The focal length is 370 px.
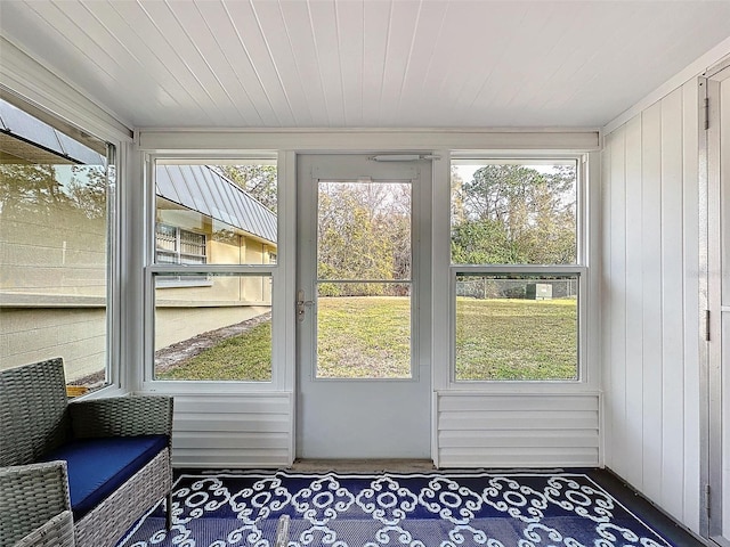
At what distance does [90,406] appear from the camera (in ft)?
6.18

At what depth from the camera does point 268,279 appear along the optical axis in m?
2.62

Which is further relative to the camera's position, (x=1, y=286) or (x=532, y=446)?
(x=532, y=446)

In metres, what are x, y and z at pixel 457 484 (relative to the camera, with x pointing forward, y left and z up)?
(2.28, -0.58, -1.31)

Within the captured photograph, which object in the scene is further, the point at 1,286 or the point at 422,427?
the point at 422,427

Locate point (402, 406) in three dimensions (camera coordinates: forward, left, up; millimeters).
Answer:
(2607, -263, -944)

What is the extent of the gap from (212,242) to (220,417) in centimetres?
121

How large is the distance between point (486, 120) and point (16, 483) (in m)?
2.84

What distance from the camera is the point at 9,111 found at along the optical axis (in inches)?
66.6

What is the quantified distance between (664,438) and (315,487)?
1986mm

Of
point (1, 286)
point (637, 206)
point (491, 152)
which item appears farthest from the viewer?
point (491, 152)

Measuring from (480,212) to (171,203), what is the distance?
2.22 m

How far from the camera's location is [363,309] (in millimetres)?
2656

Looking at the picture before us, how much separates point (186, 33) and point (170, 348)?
198cm

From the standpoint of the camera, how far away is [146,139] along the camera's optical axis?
8.30 feet

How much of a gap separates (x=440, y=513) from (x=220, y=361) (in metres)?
1.71

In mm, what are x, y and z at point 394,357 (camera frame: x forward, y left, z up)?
(2643, -209, -604)

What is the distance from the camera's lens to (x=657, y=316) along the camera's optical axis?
2039 millimetres

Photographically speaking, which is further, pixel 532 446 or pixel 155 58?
pixel 532 446

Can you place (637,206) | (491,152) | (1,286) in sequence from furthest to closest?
(491,152) > (637,206) > (1,286)

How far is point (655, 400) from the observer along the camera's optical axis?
6.73ft

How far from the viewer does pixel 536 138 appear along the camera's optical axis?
2535 millimetres

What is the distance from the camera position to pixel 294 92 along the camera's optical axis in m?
2.05
